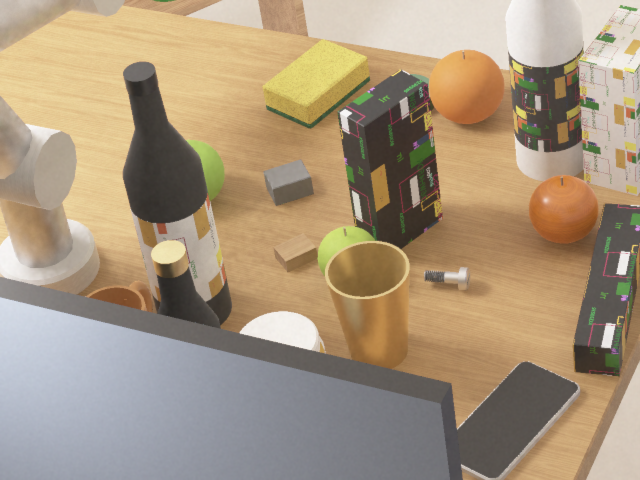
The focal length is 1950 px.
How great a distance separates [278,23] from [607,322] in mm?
1717

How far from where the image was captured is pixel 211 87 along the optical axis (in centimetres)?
224.8

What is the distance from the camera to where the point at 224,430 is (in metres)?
1.455

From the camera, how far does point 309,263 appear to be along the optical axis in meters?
2.002

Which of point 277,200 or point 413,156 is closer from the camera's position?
point 413,156

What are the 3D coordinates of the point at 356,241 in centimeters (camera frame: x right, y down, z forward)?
(3.6, 0.1, 193.4)

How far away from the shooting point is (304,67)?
7.206 feet

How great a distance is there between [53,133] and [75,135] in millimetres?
302

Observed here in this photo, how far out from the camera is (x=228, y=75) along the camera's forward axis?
2261 mm

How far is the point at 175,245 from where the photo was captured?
66.73 inches

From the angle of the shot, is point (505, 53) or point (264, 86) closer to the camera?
point (264, 86)

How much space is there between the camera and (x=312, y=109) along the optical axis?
2.154 meters

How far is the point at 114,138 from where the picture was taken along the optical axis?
2200 millimetres

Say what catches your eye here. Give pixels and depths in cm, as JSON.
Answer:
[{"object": "sponge", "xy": [316, 83], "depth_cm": 217.1}]

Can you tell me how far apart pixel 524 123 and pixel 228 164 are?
1.107ft

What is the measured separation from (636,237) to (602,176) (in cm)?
12.8

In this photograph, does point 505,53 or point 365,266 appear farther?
point 505,53

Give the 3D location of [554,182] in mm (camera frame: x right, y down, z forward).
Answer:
(234, -57, 1950)
